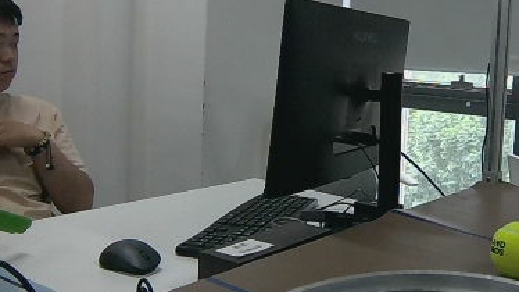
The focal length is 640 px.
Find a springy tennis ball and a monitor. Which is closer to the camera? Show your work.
Springy tennis ball: pixel (518, 250), depth ≈ 77.4 cm
Monitor: pixel (343, 56), depth ≈ 114.6 cm
Comparison: 77.4 < 114.6
Closer to the camera: springy tennis ball
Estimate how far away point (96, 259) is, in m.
1.075
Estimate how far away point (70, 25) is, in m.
2.548
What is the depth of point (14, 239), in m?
1.149
